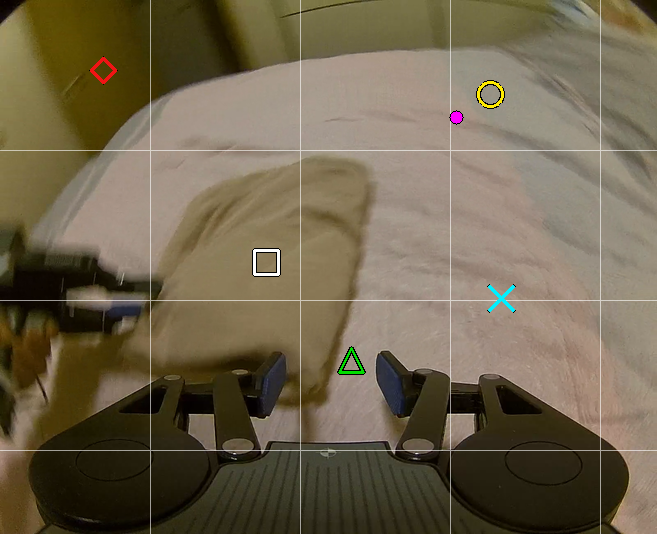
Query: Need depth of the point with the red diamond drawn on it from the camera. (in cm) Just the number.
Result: 116.0
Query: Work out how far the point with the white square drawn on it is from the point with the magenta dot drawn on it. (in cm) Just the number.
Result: 35.3
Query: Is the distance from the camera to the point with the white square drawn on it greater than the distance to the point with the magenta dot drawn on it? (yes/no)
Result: No.
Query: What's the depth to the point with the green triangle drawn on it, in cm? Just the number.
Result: 20.5
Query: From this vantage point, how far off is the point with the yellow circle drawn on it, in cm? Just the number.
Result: 40.1
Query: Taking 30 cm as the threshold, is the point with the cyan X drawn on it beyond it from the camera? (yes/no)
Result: No.
